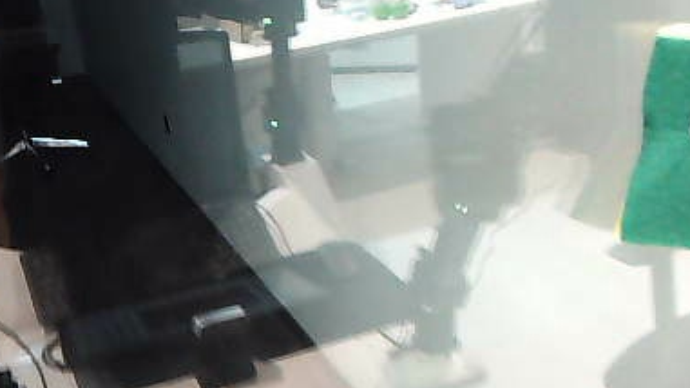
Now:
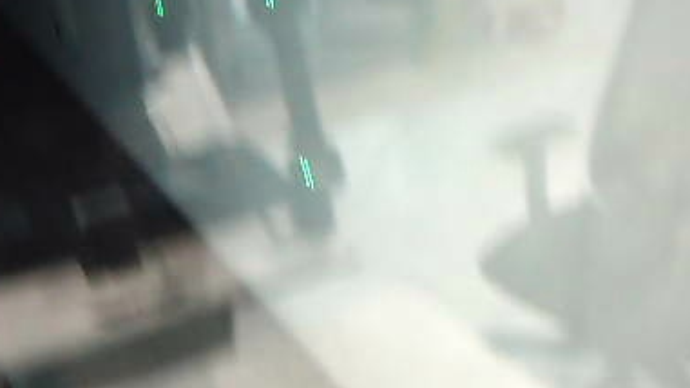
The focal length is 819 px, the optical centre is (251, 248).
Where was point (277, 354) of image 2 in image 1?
out of view
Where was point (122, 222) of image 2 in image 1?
[237, 330]
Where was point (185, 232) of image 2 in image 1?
[301, 342]
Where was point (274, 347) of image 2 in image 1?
out of view
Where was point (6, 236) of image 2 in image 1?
[123, 341]
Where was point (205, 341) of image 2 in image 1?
out of view
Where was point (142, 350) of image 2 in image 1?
out of view
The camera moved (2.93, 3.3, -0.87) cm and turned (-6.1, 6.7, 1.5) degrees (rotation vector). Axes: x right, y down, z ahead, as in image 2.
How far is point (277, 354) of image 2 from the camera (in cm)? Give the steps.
Same point in image 1: out of view, so can't triangulate
Depth ≈ 104.4 cm
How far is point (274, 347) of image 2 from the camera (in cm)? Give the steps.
Same point in image 1: out of view, so can't triangulate
Depth ≈ 105.8 cm
